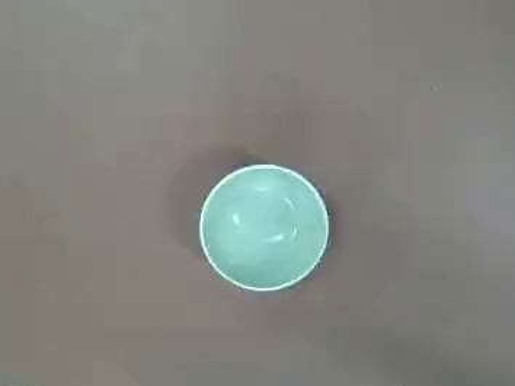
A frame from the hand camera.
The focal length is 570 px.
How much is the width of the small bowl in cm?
12.4 cm

